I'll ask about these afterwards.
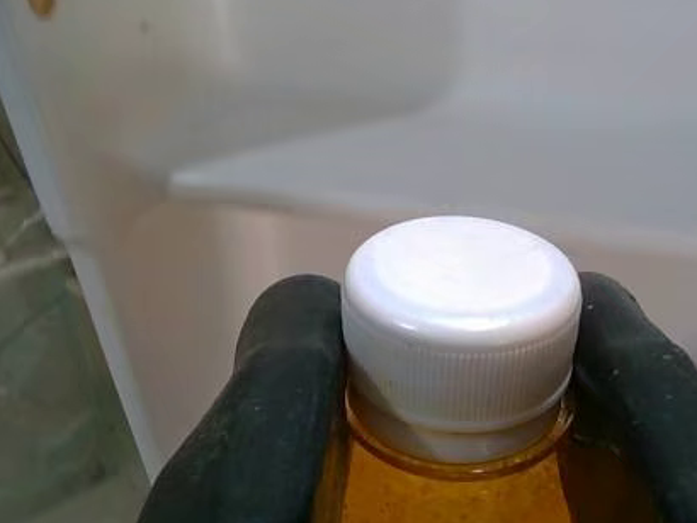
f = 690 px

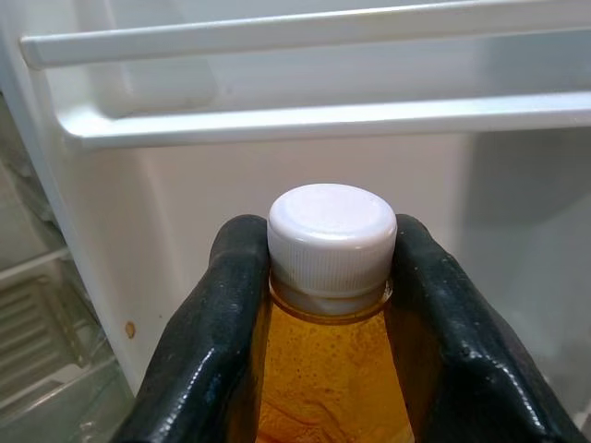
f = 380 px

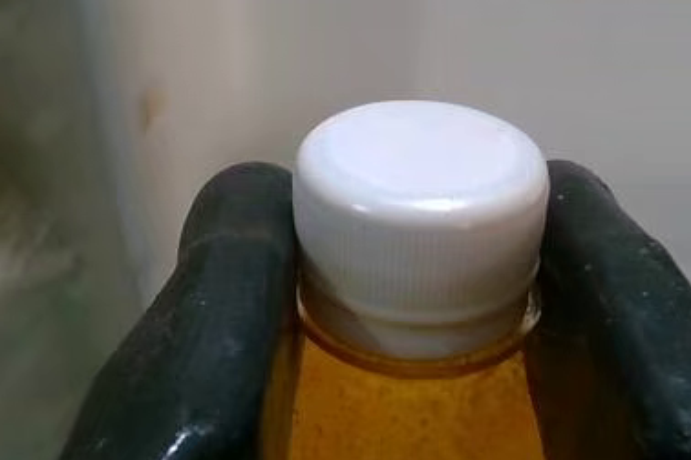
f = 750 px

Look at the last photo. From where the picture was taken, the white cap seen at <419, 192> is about 7.4 cm away.
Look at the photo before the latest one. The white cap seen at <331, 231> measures 2.6 cm across.
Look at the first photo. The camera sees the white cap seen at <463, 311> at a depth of 7.2 cm.
